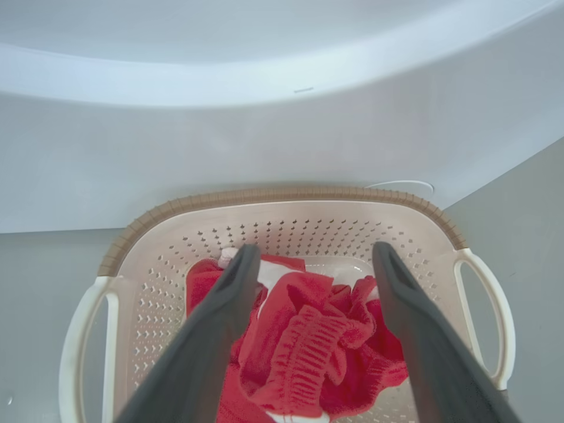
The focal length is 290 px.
How far back from the lens is the spot at pixel column 263, row 123? Answer in centimetres. Around 19.9cm.
What distance separates the spot at pixel column 365, row 76 from the spot at pixel column 206, row 217? Answer in centimetres. roughly 18.0cm
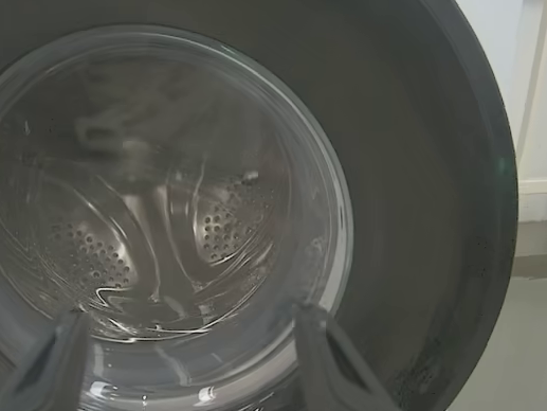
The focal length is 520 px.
How far back from the lens is the spot at pixel column 228, row 266? Answer in centimetres. Around 46.9cm.
What distance separates the spot at pixel column 135, row 46 from the spot at pixel column 80, row 142? Answer in centimetres. roughly 9.0cm
